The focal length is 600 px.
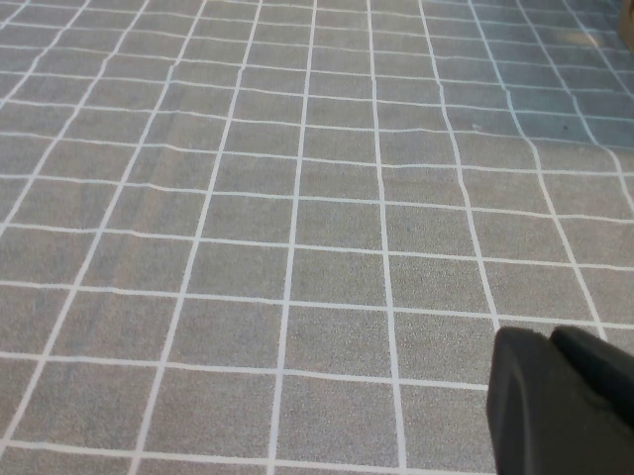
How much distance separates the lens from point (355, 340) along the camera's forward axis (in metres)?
0.265

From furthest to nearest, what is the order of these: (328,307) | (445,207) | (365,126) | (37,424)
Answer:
(365,126), (445,207), (328,307), (37,424)

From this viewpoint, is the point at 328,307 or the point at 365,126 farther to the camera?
the point at 365,126

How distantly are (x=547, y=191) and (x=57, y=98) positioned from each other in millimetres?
315

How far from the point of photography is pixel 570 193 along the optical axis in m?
0.353

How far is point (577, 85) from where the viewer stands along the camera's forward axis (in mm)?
457

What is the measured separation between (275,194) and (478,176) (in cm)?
12.3

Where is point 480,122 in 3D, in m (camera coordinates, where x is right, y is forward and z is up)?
(0.113, 0.408, 0.087)

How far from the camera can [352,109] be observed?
1.353 ft

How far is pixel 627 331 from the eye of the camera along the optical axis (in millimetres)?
278

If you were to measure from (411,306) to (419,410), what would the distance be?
0.055 meters

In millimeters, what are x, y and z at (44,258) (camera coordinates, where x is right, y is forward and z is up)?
(-129, 291, -4)

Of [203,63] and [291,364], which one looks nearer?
[291,364]

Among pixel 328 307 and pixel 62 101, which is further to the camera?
pixel 62 101

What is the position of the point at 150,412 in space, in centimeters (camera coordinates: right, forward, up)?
(-6.3, 23.4, -6.2)

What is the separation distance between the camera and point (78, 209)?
0.319 metres

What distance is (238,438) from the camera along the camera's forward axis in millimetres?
227

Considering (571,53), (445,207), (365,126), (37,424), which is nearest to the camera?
(37,424)

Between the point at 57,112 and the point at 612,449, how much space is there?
1.274ft

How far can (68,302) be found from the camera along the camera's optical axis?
27.2 centimetres

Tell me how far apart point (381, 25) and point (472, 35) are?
3.03 inches

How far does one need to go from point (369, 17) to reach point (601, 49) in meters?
0.198

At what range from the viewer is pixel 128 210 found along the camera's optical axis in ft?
1.052
